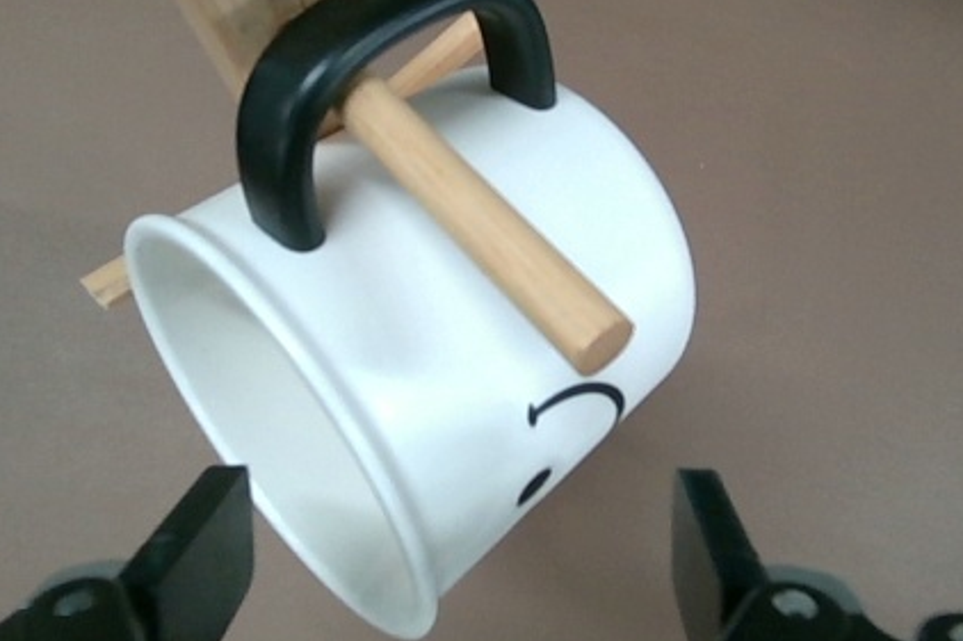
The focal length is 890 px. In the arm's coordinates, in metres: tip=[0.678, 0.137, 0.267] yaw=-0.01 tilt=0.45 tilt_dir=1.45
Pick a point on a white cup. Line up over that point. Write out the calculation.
White cup: pixel (395, 409)
Where the gripper would land: (460, 530)
Gap right in the image ≈ -0.010 m
Gap up in the image ≈ 0.019 m
Image right, in the arm's axes = (cos(yaw), sin(yaw)) = (cos(-0.01), sin(-0.01)) = (1.000, -0.010)
Image up, in the arm's axes = (-sin(yaw), cos(yaw)) = (0.010, 1.000)
Move = gap right × image right + gap up × image up = -0.010 × (1.000, -0.010) + 0.019 × (0.010, 1.000) = (-0.010, 0.019) m
New position = tip + move = (0.678, 0.137) + (-0.010, 0.019) = (0.668, 0.156) m
Length of the move = √((-0.010)² + 0.019²) = 0.021 m
Lined up before the move (within 0.02 m)? 0.021 ≥ 0.02, so no
